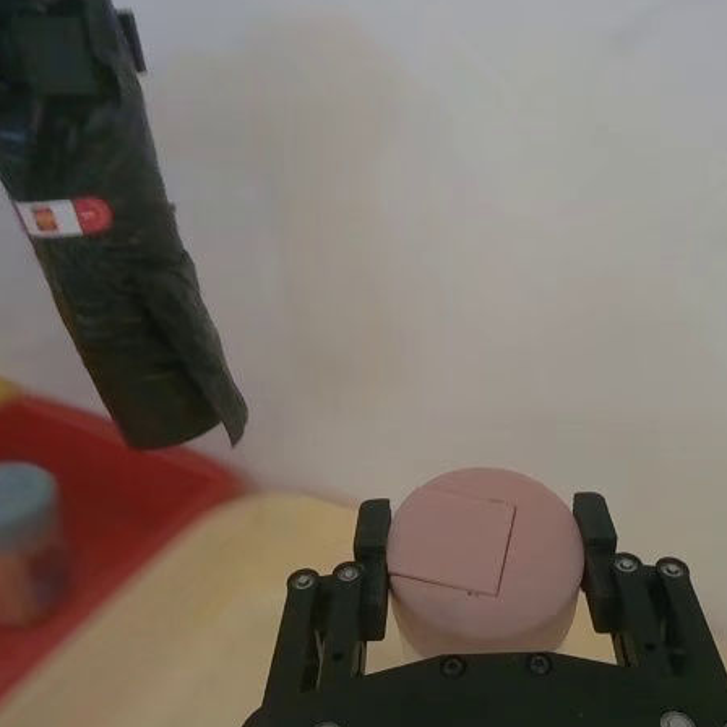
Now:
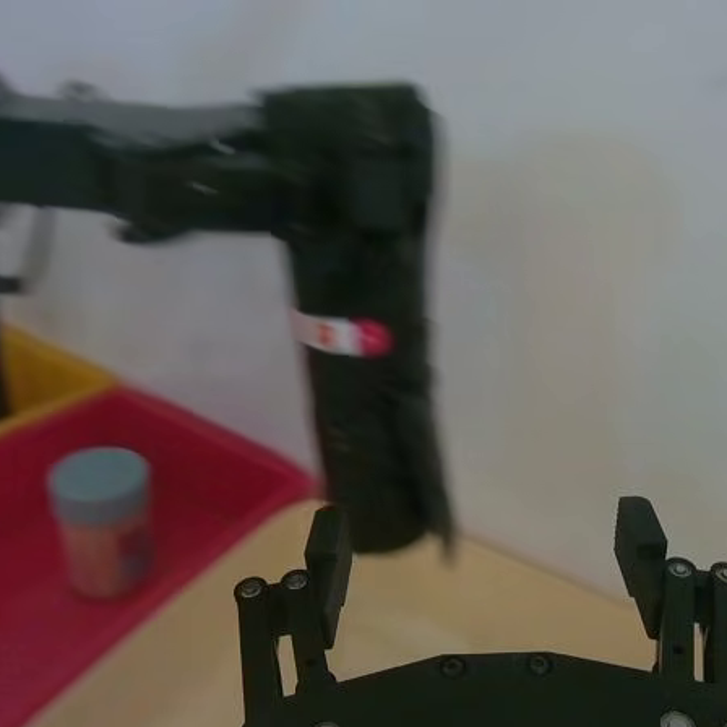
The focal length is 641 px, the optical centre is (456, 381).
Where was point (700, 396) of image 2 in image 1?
[623, 369]
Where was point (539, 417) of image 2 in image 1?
[467, 400]
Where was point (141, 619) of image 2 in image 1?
[55, 645]
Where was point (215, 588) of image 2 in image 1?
[137, 604]
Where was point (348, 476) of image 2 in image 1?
moved
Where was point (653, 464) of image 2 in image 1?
[582, 440]
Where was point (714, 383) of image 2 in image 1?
[637, 355]
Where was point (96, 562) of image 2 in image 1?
[2, 588]
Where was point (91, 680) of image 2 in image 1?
out of view
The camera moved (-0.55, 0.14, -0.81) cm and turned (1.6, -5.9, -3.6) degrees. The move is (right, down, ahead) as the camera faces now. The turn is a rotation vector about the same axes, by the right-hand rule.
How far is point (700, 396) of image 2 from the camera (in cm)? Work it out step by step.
In image 1: (623, 369)
Lens distortion: small
With the camera's turn undone = (623, 369) rotated by (-1.6, 5.9, 3.6) degrees = (696, 400)
Parallax in x = 696 - 700 = -4 px, too small to triangulate
Depth by eye ≈ 30.3 cm
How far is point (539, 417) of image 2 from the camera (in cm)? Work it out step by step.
In image 1: (467, 400)
Lens distortion: small
With the camera's turn undone = (467, 400) rotated by (-1.6, 5.9, 3.6) degrees = (532, 421)
Parallax in x = 532 - 539 = -7 px, too small to triangulate
Depth by eye ≈ 34.7 cm
